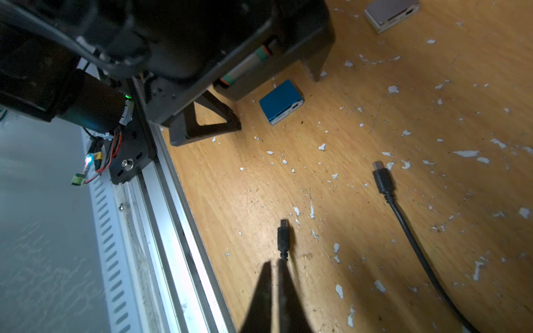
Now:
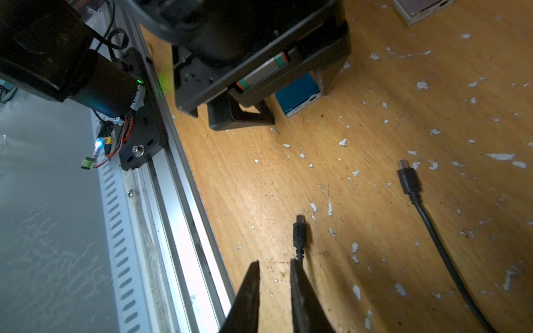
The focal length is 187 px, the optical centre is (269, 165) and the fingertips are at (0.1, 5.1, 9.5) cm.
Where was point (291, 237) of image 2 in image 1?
[276, 241]
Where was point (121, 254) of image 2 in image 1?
[113, 267]
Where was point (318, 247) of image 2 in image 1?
[302, 250]
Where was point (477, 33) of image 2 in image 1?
[441, 38]
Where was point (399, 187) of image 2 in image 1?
[375, 187]
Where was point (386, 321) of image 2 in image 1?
[368, 318]
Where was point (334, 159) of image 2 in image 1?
[315, 164]
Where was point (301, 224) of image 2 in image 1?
[285, 228]
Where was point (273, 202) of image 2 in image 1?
[258, 208]
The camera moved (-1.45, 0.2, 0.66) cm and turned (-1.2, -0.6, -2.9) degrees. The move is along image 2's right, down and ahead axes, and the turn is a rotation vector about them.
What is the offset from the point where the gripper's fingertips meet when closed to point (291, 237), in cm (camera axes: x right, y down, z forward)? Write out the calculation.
Same point in image 1: (276, 241)
Lens distortion: small
Corrected for the turn = (276, 241) rotated by (1.2, 0.6, 2.9) degrees = (274, 237)
Disparity in x = 274 − 291 = -17 px
Pixels from centre = 274 − 269 = 5 px
Depth = (focal length × move right − pixels from centre × move ahead) ÷ disparity = (187 × (-1.45) − 5 × 0.66) ÷ (-17) = (-271.15 − 3.3) ÷ (-17) = -274.45 ÷ (-17) = 16.1 cm
Right of the camera ≈ 1.9 cm
Down from the camera ≈ 5.8 cm
Offset = (right, down, depth) − fingertips = (1.9, 5.8, 16.1) − (0.1, 5.1, 9.5) = (1.8, 0.7, 6.6) cm
Between the fingers? no
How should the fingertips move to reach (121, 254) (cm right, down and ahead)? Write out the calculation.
Same point in image 1: (113, 267)
Lens distortion: small
Corrected for the turn = (113, 267) rotated by (1.2, 0.6, 2.9) degrees = (113, 253)
Disparity in x = 113 − 121 = -8 px, too small to triangulate
Depth by eye ≈ 22.3 cm
Right of the camera ≈ -17.8 cm
Down from the camera ≈ 10.0 cm
Offset = (right, down, depth) − fingertips = (-17.8, 10.0, 22.3) − (0.1, 5.1, 9.5) = (-17.9, 4.9, 12.8) cm
Between the fingers? no
